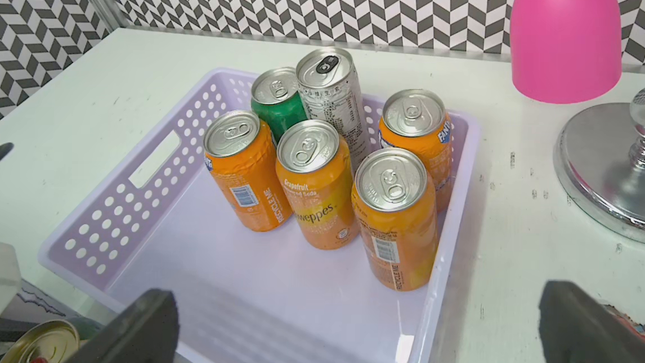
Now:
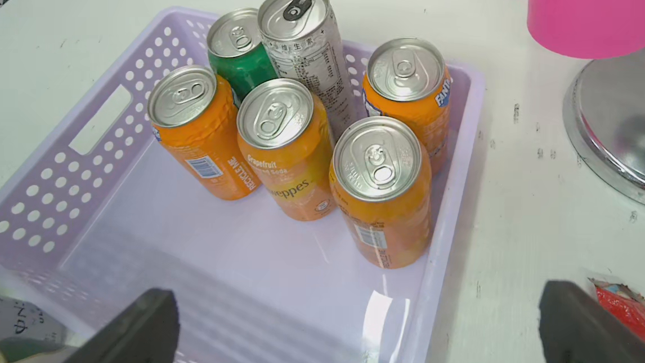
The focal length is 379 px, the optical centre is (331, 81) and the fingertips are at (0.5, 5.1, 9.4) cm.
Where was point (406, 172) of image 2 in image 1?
[414, 190]
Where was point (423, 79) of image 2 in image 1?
[428, 120]
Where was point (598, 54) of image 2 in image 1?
[567, 100]
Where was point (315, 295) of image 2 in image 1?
[335, 316]
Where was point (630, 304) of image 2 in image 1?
[615, 318]
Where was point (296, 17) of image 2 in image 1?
[326, 71]
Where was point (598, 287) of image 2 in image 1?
[594, 299]
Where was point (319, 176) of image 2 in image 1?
[341, 203]
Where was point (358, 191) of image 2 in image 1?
[375, 205]
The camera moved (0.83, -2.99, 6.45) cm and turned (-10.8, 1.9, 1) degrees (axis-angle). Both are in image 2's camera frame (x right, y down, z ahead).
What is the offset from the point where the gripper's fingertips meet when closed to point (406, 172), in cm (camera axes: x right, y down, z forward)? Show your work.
In image 1: (414, 190)
Lens distortion: small
Without the rotation = (414, 190) rotated by (10.8, -1.9, -1) degrees = (399, 114)
Parallax in y = 114 - 172 = -58 px
Pixels from centre = 114 - 81 = 33 px
Depth = (focal length * move down - pixels from centre * move ahead) / parallax = (379 * (-2.99) - 33 * 6.45) / (-58) = (-1133.21 - 212.85) / (-58) = -1346.06 / (-58) = 23.2 cm
Right of the camera ~ 4.6 cm
Down from the camera ~ 5.2 cm
Offset = (right, down, depth) - fingertips = (4.6, 5.2, 23.2) - (0.5, 5.1, 9.4) = (4.1, 0.1, 13.8) cm
Is that point where the fingertips would close? no
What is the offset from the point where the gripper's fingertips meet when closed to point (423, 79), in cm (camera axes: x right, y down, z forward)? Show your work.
In image 1: (428, 120)
Lens distortion: small, but non-square pixels can throw off triangulation
Depth by eye ~ 25.7 cm
Right of the camera = (x - centre x) * depth / focal length = (423 - 331) * 25.7 / 379 = 6.2 cm
Down from the camera = (y - centre y) * depth / focal length = (79 - 81) * 25.7 / 379 = -0.1 cm
Offset = (right, down, depth) - fingertips = (6.2, -0.1, 25.7) - (0.5, 5.1, 9.4) = (5.7, -5.2, 16.3) cm
Is that point where the fingertips would close? no
